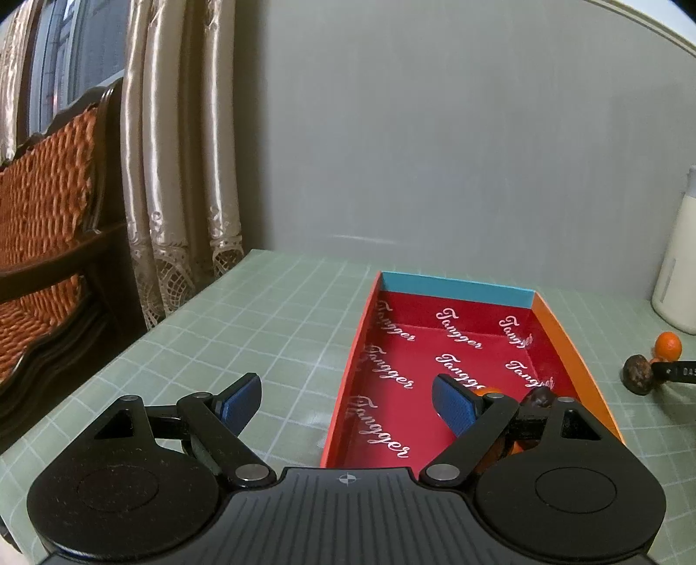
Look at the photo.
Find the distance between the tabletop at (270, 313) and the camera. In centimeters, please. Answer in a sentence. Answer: Relative to the camera, the tabletop at (270, 313) sits at a depth of 35.2cm.
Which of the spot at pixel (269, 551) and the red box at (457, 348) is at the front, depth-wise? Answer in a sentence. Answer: Comparing the spot at pixel (269, 551) with the red box at (457, 348), the nearer to the camera is the spot at pixel (269, 551).
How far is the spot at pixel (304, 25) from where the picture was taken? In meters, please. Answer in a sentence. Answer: Seen from the camera, the spot at pixel (304, 25) lies at a depth of 0.406m.
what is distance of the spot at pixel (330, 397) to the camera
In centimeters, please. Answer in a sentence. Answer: The spot at pixel (330, 397) has a depth from the camera of 23.9cm.
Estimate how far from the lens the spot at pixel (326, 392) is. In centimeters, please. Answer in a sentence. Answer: From the viewpoint of this photo, the spot at pixel (326, 392) is 24.4cm away.
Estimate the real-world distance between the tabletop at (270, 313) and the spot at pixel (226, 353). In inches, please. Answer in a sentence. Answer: From the tabletop at (270, 313) to the spot at pixel (226, 353) it is 3.2in.
